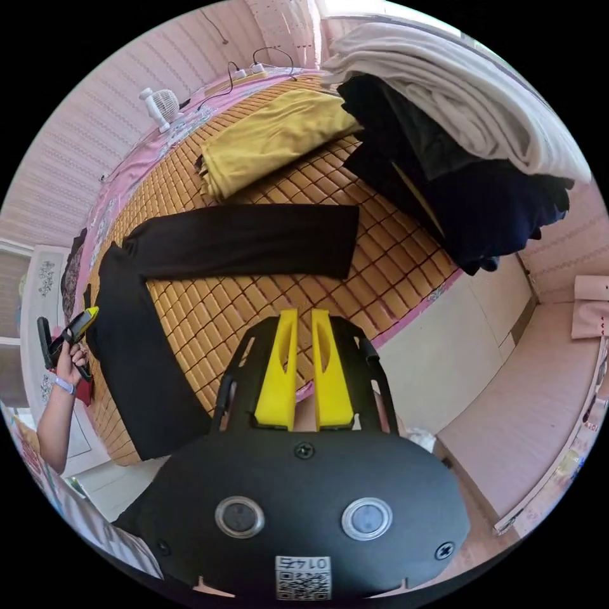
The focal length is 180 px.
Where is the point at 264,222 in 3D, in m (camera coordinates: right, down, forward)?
(-0.059, -0.127, 0.233)

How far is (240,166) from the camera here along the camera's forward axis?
198mm

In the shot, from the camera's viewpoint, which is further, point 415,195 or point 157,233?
point 157,233

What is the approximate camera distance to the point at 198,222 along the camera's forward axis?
10.17 inches

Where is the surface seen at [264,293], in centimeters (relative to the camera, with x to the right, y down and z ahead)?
(-5.5, -2.4, 23.1)

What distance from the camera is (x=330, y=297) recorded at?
21.5 centimetres

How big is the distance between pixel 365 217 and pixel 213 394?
0.344m

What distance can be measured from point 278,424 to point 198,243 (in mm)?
300

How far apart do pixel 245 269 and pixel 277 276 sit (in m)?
0.048

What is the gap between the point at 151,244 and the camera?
281mm

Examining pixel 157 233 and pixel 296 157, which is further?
pixel 157 233

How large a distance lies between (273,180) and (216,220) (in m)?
0.113

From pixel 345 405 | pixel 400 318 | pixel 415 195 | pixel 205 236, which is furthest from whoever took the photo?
pixel 205 236

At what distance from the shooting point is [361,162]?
0.174m

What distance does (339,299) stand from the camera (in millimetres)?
213

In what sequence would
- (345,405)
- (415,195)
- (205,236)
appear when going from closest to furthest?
(345,405) < (415,195) < (205,236)

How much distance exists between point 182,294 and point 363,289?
0.282 meters

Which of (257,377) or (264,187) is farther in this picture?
(264,187)

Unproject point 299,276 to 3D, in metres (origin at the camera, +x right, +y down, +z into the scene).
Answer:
(-0.009, -0.045, 0.224)

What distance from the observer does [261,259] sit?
230 mm

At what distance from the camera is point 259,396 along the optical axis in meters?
0.065

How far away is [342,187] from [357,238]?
0.282ft

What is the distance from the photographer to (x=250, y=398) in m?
0.063
